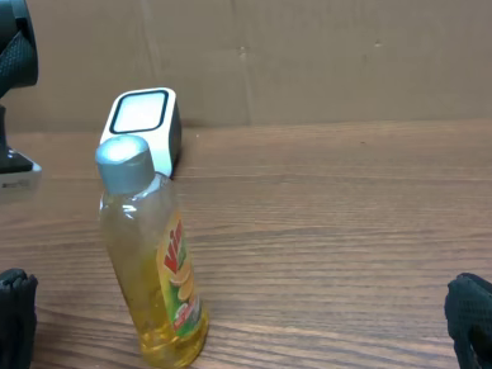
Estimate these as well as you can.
remaining end effector advance to the bottle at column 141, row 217? Tell me briefly. Answer: About 12.9cm.
Side offset from my fingertips to the bottle? Tell me briefly. Answer: 6.5cm left, approximately.
